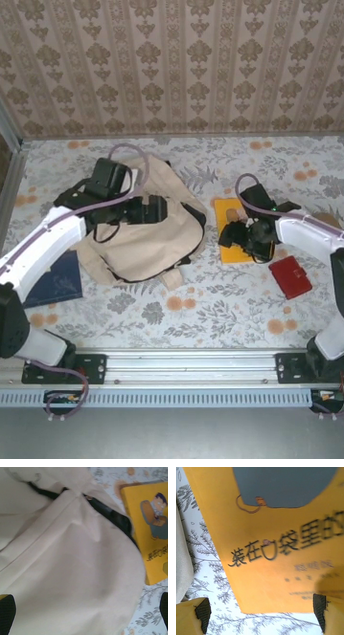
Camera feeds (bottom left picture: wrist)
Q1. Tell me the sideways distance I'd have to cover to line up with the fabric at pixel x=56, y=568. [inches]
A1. Around 1.6 in to the left.

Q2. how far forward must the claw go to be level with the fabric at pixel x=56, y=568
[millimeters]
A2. 103 mm ahead.

